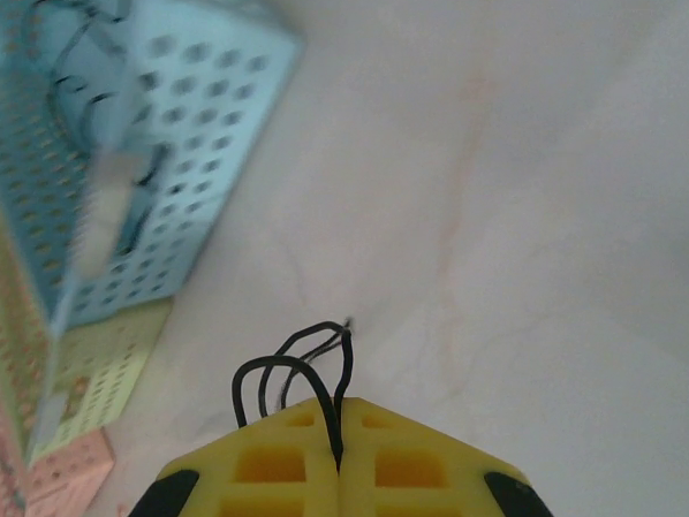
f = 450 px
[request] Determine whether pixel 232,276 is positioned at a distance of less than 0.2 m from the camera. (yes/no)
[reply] no
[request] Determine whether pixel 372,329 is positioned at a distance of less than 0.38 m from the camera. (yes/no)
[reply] yes
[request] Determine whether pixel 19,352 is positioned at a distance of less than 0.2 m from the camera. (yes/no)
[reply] no
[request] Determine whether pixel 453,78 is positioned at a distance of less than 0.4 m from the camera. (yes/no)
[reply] yes
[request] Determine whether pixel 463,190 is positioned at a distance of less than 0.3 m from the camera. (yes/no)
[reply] yes
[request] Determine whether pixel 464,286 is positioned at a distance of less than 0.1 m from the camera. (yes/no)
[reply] no
